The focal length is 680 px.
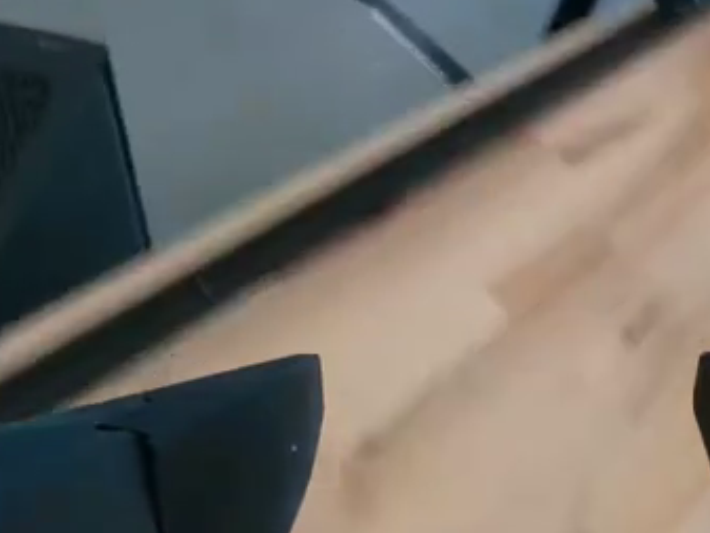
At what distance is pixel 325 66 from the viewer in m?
1.626

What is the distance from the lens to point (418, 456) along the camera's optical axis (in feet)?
1.035

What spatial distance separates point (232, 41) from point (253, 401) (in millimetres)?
1656

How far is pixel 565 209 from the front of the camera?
407 millimetres

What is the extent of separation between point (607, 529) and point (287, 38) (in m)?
1.531

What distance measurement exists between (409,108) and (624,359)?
1303 mm

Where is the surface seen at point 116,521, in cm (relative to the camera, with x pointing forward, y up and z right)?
(6.0, -2.2, -2.0)

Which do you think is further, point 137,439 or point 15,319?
point 15,319

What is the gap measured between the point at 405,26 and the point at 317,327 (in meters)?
1.548

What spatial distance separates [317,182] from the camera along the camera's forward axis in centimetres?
38.0

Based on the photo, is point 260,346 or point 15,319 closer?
point 260,346

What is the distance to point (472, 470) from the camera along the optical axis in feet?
1.031

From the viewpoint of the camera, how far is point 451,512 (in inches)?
11.91

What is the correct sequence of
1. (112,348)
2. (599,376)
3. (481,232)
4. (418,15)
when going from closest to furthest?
(112,348)
(599,376)
(481,232)
(418,15)

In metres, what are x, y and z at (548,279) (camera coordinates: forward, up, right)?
(0.378, -0.007, 0.111)

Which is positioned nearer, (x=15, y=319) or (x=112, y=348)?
(x=112, y=348)

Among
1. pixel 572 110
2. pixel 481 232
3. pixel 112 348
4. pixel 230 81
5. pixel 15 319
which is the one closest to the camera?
pixel 112 348

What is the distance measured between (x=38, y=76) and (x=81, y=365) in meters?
0.557

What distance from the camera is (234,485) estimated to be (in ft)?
0.250

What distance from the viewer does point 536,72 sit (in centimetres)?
45.3

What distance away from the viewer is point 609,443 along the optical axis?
32.8cm

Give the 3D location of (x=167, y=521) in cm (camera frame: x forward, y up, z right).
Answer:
(6.5, -2.3, -1.7)

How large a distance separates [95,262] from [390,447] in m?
0.600
